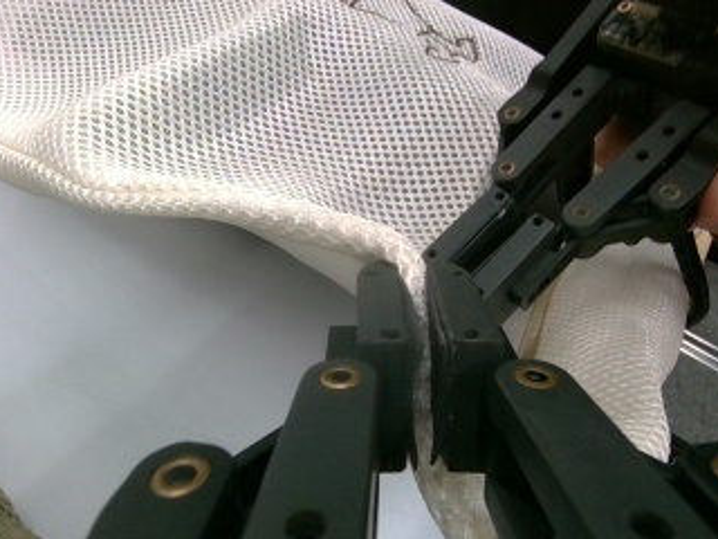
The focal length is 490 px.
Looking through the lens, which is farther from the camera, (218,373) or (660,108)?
(218,373)

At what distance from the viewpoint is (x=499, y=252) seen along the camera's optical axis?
0.462 feet

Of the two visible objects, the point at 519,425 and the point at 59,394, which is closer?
the point at 519,425

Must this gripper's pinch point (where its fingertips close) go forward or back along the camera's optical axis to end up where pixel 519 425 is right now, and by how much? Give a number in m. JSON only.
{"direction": "back", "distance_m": 0.053}

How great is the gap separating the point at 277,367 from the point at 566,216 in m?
0.150

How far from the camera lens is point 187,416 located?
21.1 centimetres

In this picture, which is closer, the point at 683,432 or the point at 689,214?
the point at 689,214

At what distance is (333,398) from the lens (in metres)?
0.066

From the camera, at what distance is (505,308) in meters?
0.141

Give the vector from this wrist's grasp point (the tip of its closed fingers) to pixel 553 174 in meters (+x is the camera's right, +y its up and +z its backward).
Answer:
(0.051, 0.038, -0.040)

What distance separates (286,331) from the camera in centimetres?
24.6

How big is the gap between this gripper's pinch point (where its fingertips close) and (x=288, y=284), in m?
0.162

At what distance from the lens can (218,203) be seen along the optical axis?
0.113m

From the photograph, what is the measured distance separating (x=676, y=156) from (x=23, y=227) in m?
0.305

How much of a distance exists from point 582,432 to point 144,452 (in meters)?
0.189

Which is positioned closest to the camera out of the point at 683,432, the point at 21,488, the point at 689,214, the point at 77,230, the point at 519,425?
the point at 519,425

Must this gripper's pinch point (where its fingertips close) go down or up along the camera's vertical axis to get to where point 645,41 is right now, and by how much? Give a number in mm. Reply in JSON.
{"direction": "up", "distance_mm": 72}

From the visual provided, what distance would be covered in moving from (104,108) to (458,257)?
0.379 ft

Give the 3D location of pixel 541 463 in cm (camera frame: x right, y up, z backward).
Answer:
(2.1, -2.2, -5.5)

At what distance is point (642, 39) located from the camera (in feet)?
0.445

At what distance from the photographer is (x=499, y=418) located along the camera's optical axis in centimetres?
6.7

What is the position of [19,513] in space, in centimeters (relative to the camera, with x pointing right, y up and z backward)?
(-12.4, -8.9, -17.8)

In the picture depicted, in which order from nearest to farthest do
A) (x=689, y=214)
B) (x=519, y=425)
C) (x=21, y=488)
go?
(x=519, y=425) < (x=689, y=214) < (x=21, y=488)

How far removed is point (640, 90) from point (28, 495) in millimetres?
252

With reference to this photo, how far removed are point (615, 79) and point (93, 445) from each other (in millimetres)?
232

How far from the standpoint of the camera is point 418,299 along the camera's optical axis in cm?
9.8

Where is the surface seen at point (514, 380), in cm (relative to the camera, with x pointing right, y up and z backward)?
(2.2, -1.6, -6.9)
